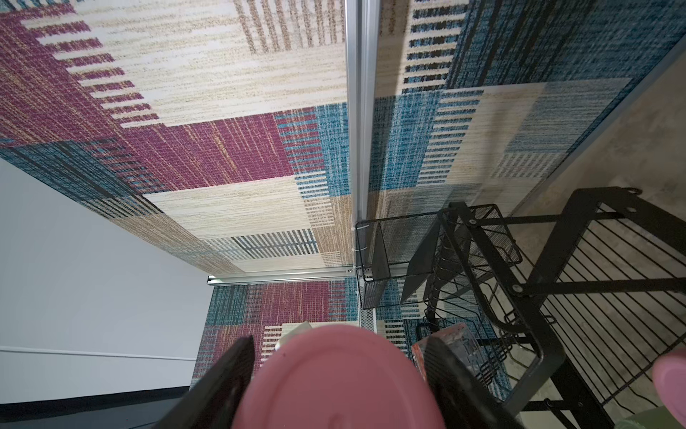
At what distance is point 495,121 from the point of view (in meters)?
0.394

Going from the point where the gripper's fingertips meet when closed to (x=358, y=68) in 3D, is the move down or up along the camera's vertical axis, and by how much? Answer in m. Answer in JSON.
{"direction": "up", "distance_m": 0.185}

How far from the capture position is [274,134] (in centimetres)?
38.6

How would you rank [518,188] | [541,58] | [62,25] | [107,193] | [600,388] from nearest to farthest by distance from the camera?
[62,25], [541,58], [600,388], [107,193], [518,188]

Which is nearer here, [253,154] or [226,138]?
[226,138]

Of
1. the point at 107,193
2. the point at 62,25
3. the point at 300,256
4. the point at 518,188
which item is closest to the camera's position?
the point at 62,25

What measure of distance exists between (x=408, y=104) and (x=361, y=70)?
5.79 inches

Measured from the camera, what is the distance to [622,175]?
0.344m

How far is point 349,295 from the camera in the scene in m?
0.858

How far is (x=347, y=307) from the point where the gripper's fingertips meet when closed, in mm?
789

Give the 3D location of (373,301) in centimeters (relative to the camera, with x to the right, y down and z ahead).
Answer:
(9.2, 22.2, 64.2)

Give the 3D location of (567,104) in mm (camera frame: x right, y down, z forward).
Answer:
(347, -153, 365)

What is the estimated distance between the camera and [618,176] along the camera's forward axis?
0.349m

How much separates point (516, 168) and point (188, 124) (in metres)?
0.590

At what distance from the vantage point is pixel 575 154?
430mm

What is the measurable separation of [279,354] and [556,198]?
58.2 cm

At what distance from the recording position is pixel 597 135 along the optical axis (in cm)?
38.2

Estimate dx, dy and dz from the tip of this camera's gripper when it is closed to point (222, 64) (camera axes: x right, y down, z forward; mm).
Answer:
(-143, -220, 202)

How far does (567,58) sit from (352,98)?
0.975ft

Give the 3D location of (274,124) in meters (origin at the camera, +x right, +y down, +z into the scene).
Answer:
(-0.099, -0.125, 0.372)

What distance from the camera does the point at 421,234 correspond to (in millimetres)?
706

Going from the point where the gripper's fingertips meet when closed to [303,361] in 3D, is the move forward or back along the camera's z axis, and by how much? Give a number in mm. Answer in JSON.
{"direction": "back", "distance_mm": 19}

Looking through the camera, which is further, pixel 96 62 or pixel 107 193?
pixel 107 193

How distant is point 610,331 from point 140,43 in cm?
73.2

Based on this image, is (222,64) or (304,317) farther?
(304,317)

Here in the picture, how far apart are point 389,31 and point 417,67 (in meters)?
0.059

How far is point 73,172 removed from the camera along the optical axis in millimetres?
407
